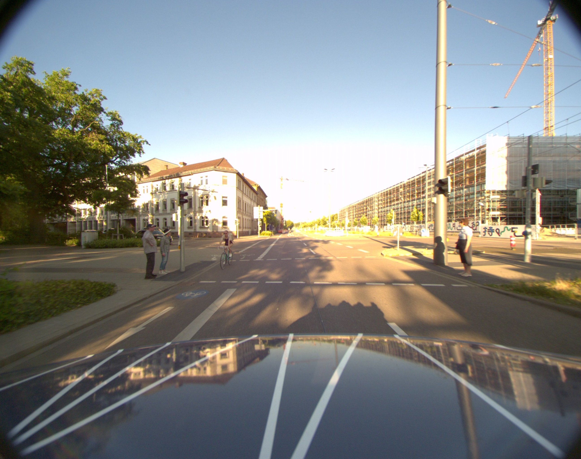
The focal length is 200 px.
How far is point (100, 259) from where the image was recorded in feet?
36.5

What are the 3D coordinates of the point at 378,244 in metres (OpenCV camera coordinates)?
(7.82, 1.12, 18.47)

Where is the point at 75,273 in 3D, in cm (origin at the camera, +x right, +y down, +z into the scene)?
(-833, 159, 785)

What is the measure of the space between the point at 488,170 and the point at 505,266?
54.0m

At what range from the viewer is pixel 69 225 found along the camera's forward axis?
2396 inches

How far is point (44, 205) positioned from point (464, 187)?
79.0 metres

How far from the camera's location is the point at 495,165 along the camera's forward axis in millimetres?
44797

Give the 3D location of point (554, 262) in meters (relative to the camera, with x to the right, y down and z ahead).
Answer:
(10.50, 1.22, 8.15)

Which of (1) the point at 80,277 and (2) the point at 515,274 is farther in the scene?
(1) the point at 80,277

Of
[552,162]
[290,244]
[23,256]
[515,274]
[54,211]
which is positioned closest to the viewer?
[515,274]

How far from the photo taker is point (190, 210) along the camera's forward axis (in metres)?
38.9

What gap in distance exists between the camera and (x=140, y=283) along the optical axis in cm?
667

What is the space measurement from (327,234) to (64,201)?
36078mm

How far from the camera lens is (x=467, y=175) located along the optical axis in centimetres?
5249

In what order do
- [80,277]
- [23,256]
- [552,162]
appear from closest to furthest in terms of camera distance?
1. [80,277]
2. [23,256]
3. [552,162]

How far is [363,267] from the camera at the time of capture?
8199mm

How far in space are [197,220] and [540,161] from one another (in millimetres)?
73894

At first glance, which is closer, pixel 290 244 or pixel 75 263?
pixel 75 263

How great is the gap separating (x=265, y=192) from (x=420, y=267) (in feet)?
227

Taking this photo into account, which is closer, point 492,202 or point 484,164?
point 484,164

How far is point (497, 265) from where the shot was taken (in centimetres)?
761

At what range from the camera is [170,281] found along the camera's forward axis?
703 cm

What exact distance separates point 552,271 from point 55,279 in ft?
53.0
